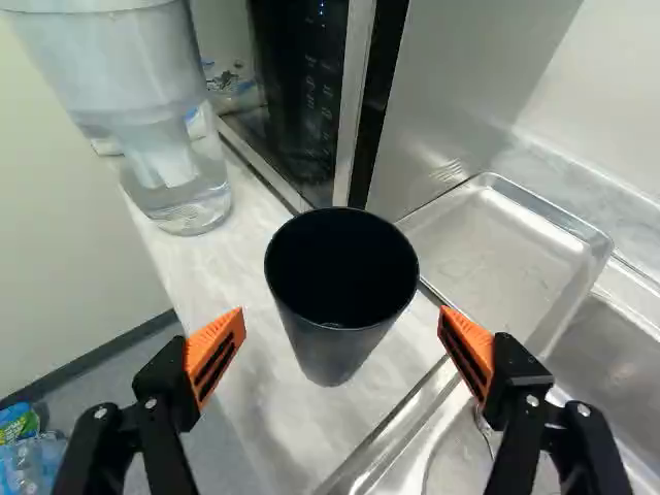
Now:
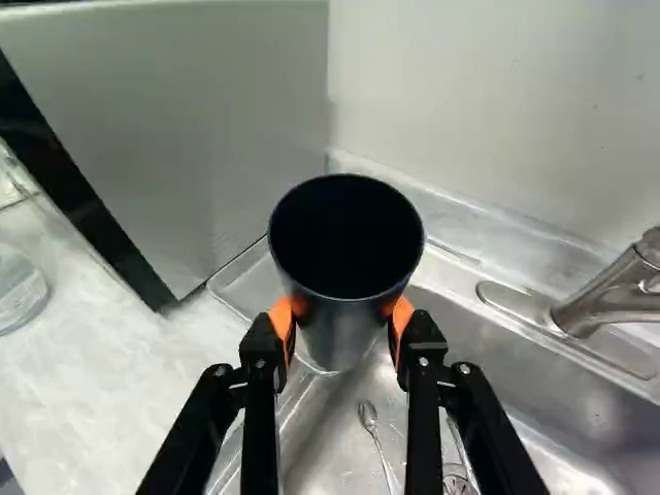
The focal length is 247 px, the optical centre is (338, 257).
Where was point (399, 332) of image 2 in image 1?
on the gripper
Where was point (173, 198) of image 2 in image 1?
[413, 135]
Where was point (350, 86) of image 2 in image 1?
[569, 55]
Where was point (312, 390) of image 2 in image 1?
hidden
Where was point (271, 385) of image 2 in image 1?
on the gripper
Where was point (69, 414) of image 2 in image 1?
[257, 322]
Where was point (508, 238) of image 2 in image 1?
out of view
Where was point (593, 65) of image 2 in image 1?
out of view
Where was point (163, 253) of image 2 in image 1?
[376, 191]
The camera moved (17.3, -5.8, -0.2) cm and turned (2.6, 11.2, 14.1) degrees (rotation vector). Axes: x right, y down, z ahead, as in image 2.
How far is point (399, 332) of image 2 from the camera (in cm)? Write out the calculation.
In image 1: it moves with the camera, so can't triangulate
Depth: about 14.1 cm
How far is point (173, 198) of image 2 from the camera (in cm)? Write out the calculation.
In image 1: (413, 135)
Lens distortion: small
Corrected for the turn = (413, 135) rotated by (-2.6, -11.2, -14.1) degrees = (333, 144)
Parallax in x = 333 - 173 = 160 px
Pixels from centre = 333 - 338 = -5 px
Depth = (focal length * move right - pixels from centre * move ahead) / parallax = (247 * 17.3 - (-5) * (-0.2)) / 160 = (4273.1 - 1) / 160 = 4272.1 / 160 = 26.7 cm
